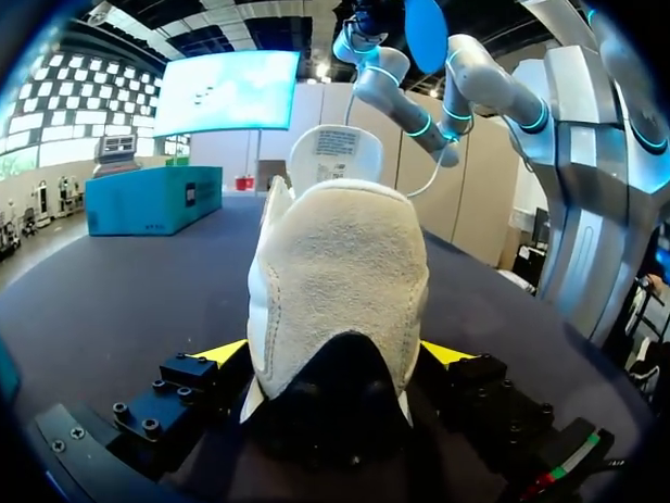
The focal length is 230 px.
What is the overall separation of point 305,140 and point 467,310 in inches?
9.70

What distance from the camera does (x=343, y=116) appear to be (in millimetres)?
2013

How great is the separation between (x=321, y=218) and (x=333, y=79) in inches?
243.81

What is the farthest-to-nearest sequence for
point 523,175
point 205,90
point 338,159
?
point 523,175, point 205,90, point 338,159

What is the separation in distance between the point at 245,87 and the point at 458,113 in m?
1.404

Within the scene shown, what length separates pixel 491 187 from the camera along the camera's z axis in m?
2.174

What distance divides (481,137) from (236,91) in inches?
97.07

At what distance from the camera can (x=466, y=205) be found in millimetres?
2268

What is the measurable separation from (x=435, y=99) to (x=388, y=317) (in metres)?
2.645

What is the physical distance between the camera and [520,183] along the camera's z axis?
2134 millimetres

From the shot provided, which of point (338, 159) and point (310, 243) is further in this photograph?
point (338, 159)

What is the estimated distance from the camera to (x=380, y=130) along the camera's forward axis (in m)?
1.988

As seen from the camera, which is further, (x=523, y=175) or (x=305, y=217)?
(x=523, y=175)

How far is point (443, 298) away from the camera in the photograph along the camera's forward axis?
0.849ft

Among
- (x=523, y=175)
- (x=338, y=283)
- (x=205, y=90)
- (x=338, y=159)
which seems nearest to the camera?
(x=338, y=283)

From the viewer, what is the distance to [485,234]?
237.4 cm

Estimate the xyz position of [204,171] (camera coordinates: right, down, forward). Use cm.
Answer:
(-34.8, -21.7, 51.7)

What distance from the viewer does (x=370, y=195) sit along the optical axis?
0.254ft

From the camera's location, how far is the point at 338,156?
16.9 centimetres

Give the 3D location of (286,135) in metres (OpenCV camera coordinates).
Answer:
(-0.494, -1.181, 2.086)

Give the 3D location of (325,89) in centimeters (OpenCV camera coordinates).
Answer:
(-10.0, -165.1, 192.1)

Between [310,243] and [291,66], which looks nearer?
[310,243]

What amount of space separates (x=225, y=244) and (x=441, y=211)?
7.852ft
